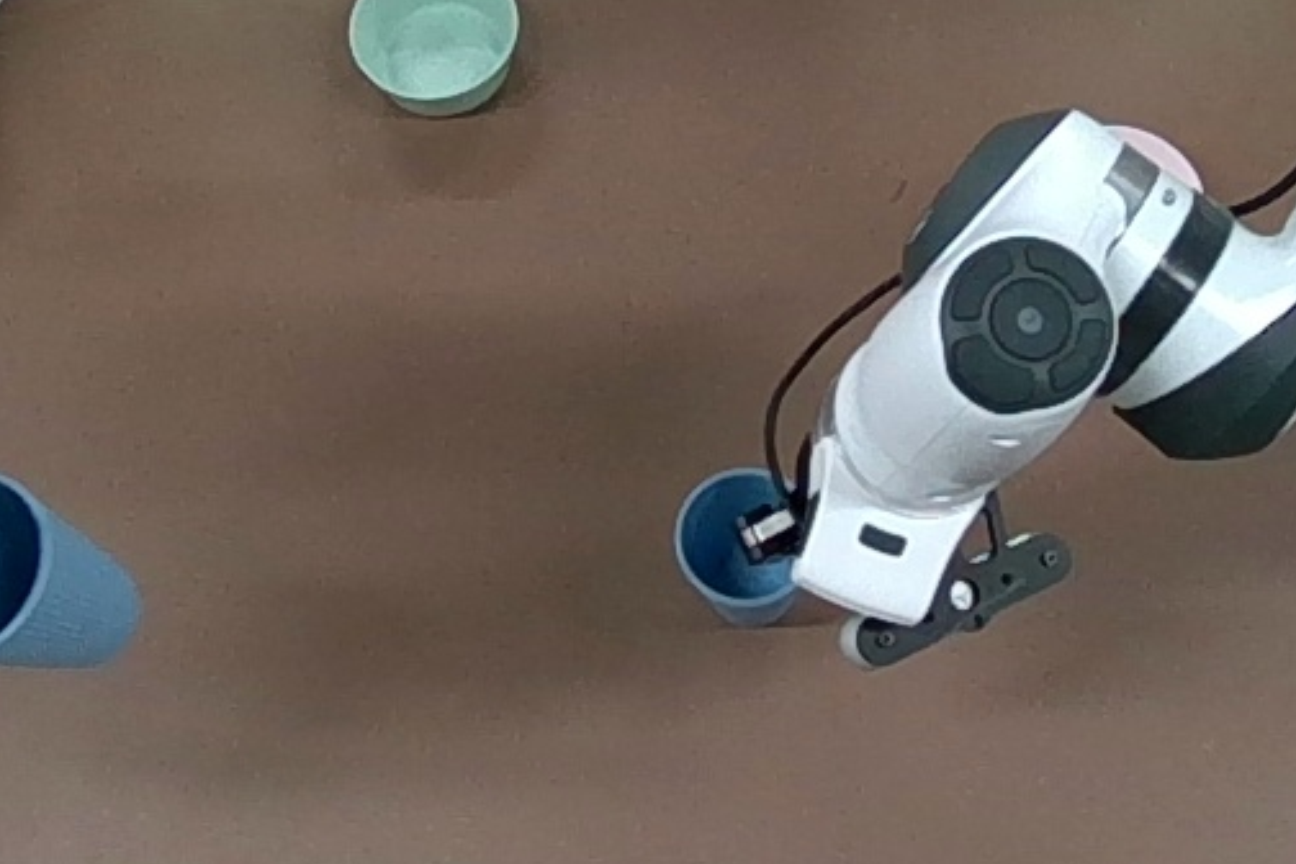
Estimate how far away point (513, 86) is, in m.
1.235
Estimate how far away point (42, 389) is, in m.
1.160
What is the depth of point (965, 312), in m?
0.647
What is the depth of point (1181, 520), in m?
1.111
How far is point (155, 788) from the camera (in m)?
1.062
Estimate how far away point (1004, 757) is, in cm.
105.7
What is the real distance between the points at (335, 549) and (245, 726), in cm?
12.6
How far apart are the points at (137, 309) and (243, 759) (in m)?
0.330
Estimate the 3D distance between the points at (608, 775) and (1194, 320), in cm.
51.5
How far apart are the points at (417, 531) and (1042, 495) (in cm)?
41.3
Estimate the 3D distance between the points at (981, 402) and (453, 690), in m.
0.535
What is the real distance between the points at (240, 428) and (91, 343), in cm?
12.9
